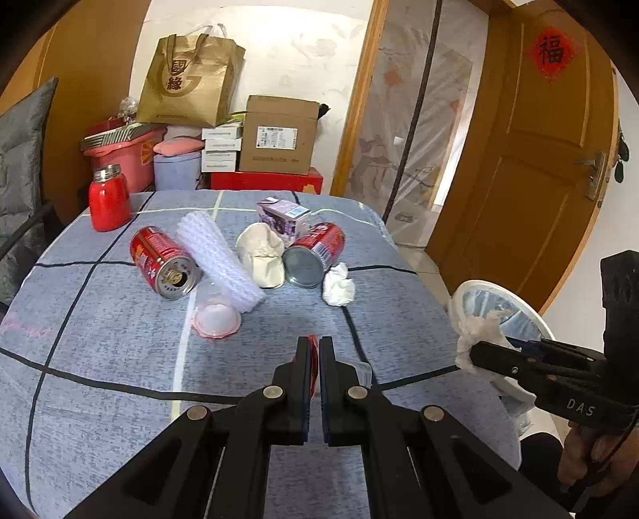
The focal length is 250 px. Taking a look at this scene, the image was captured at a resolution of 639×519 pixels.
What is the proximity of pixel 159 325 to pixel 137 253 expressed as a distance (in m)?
0.085

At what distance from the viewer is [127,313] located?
188 millimetres

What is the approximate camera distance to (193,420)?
0.061 metres

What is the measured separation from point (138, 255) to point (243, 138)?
2.079ft

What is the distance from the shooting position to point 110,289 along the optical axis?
20.4cm

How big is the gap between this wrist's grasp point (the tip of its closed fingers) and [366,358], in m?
0.097

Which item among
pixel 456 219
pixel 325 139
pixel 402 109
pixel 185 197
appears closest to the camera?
pixel 185 197

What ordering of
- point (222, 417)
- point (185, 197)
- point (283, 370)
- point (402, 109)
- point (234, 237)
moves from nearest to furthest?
point (222, 417)
point (283, 370)
point (234, 237)
point (185, 197)
point (402, 109)

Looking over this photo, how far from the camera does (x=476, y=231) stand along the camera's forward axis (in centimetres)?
106.7

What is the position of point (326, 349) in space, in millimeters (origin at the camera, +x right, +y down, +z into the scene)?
(4, 31, 106)

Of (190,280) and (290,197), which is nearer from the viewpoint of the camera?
(190,280)

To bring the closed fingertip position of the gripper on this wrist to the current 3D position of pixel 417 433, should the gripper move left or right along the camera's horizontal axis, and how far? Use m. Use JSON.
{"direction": "right", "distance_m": 0.033}

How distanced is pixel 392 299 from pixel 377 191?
4.010 feet

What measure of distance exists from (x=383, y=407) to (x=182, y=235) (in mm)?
225

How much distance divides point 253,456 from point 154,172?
93.8cm

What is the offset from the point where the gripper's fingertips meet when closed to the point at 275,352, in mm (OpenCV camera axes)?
(-35, 27, 68)

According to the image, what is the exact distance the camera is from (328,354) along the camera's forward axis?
0.102 m

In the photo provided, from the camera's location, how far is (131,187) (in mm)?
589

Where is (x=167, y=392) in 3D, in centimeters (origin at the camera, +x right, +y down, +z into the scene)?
(-11.2, 8.5, 14.5)

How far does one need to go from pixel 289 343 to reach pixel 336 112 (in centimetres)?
94.1

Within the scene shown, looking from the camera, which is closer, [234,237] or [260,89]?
[234,237]

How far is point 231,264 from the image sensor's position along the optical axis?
0.215 m

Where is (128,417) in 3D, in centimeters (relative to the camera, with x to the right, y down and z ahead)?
(-13.6, 10.0, 11.6)

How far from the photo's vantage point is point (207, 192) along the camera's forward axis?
1.477ft

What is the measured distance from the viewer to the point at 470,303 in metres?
0.372

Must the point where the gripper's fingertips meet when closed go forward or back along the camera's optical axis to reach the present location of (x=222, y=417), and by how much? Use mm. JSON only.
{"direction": "back", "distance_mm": 61}
